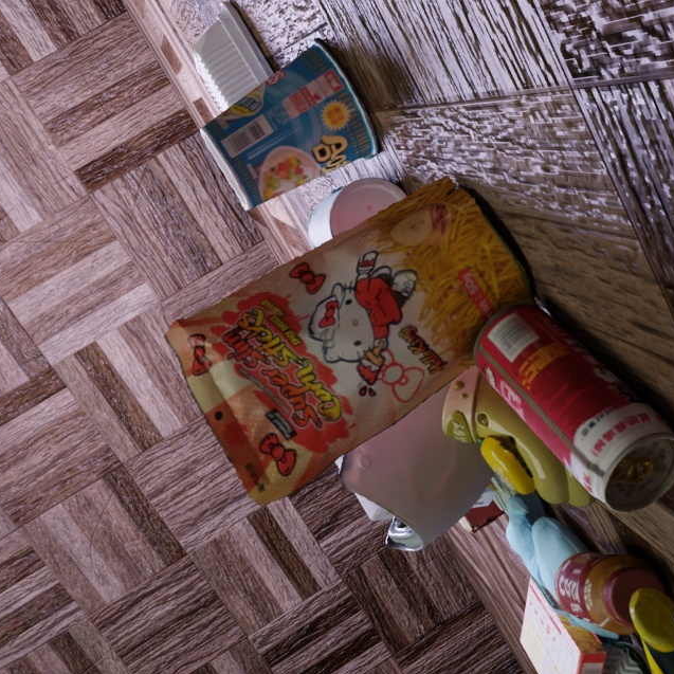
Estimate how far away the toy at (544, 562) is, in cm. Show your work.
Edges: (512, 495), (614, 638)
Physical size ≈ 16.5 cm
Apparent size = √((614 − 512)² + (638 − 495)²) = 176 px
Focal length ≈ 970 px
Depth = focal length × physical size / apparent size = 970 × 16.5 / 176 = 90.9 cm
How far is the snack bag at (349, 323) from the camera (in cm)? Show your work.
Edges: (207, 422), (514, 252)
Physical size ≈ 21.3 cm
Apparent size = √((514 − 207)² + (422 − 252)²) = 351 px
Depth = focal length × physical size / apparent size = 970 × 21.3 / 351 = 58.9 cm
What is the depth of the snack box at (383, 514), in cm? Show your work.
Edges: (335, 464), (494, 497)
Physical size ≈ 16.4 cm
Apparent size = √((494 − 335)² + (497 − 464)²) = 162 px
Depth = focal length × physical size / apparent size = 970 × 16.4 / 162 = 98.2 cm
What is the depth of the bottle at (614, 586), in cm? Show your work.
Edges: (555, 593), (665, 593)
Physical size ≈ 8.4 cm
Apparent size = 665 − 555 = 110 px
Depth = focal length × physical size / apparent size = 970 × 8.4 / 110 = 74.1 cm
